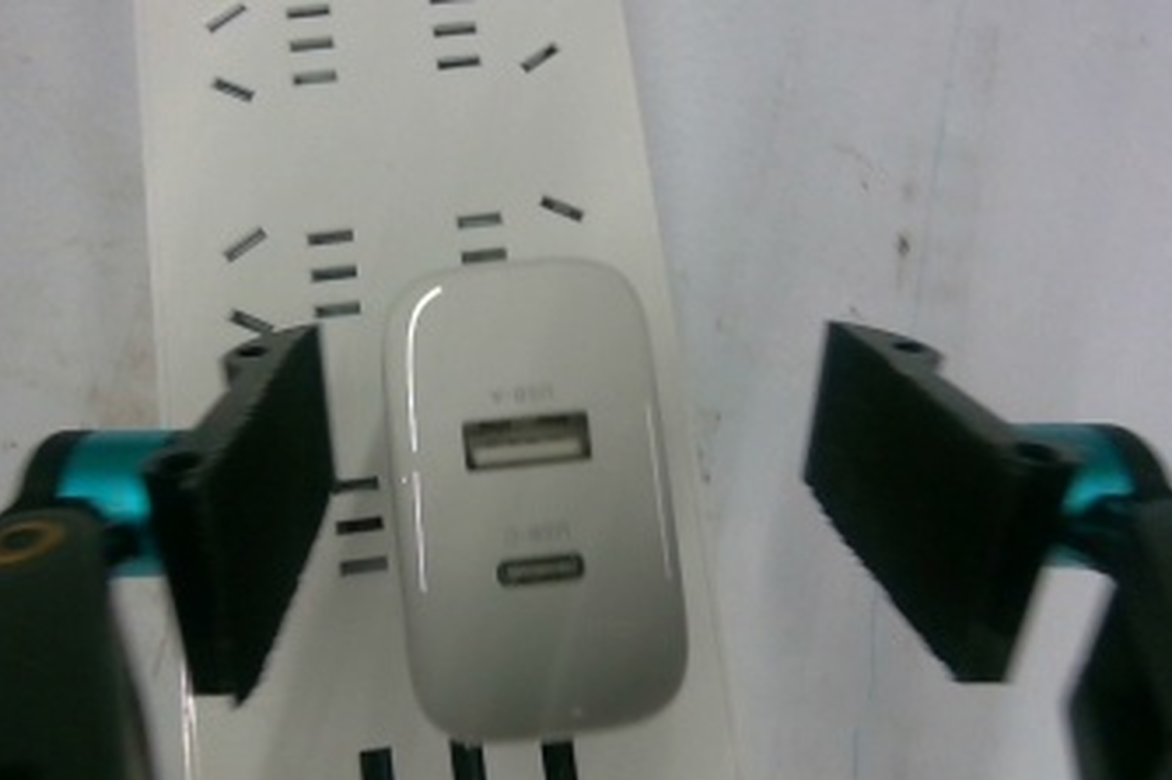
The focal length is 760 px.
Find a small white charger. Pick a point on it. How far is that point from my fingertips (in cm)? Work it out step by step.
Where the fingertips would meet: at (570, 462), depth ≈ 11.2 cm
Small white charger: at (533, 498), depth ≈ 7.5 cm
Forward = object depth - fingertip depth = 7.5 - 11.2 = -3.7 cm
Right of the fingertips ≈ -0.7 cm
Down from the fingertips ≈ 0.1 cm
Distance = sqrt(forward^2 + right^2 + down^2) = sqrt((-3.7)^2 + (-0.7)^2 + 0.1^2) = 3.8 cm
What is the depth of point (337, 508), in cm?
12.2
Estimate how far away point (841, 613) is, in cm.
15.2
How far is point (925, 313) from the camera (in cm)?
16.1
